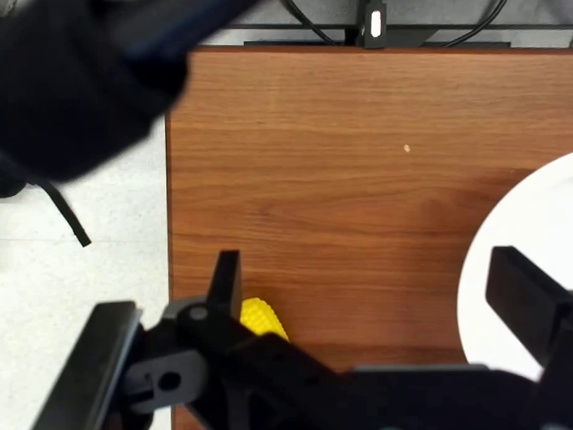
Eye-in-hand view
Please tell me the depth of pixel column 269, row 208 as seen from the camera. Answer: Somewhere near 373 mm.
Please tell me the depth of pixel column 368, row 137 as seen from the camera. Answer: Somewhere near 363 mm.
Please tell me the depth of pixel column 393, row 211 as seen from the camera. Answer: Somewhere near 371 mm.
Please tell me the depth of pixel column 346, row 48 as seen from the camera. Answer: Somewhere near 359 mm.
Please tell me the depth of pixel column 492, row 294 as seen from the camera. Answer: Somewhere near 159 mm.
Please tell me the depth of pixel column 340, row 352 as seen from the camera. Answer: Somewhere near 390 mm.
